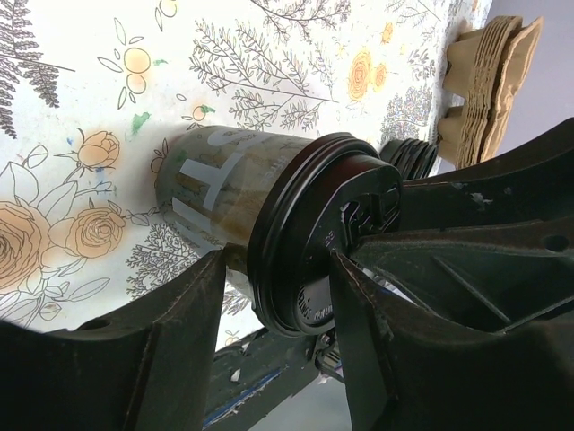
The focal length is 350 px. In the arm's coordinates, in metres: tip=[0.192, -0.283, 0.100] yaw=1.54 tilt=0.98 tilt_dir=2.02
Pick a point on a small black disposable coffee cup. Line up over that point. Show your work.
Small black disposable coffee cup: at (211, 188)
Where the gripper would land: (187, 222)
Gap right in the picture ≈ -0.002 m
Gap up in the picture ≈ 0.025 m
Picture right, in the arm's axes = (cos(yaw), sin(yaw)) = (cos(1.54), sin(1.54)) = (0.031, 1.000)
Picture up, in the arm's axes = (-sin(yaw), cos(yaw)) = (-1.000, 0.031)
Move = gap right × picture right + gap up × picture up = -0.002 × (0.031, 1.000) + 0.025 × (-1.000, 0.031) = (-0.025, -0.001) m
Target = tip + move = (0.192, -0.283) + (-0.025, -0.001) = (0.167, -0.284) m
Length of the move = √((-0.025)² + (-0.001)²) = 0.025 m
Already lined up (within 0.02 m)? 0.025 ≥ 0.02, so no
